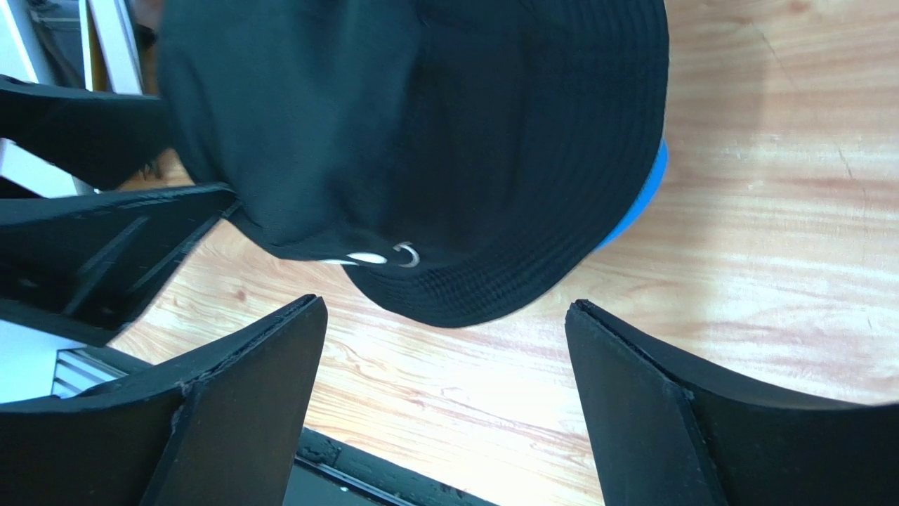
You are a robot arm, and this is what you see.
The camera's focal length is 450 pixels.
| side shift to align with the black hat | 0.2 inches left. |
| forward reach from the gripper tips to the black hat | 1.8 inches. |
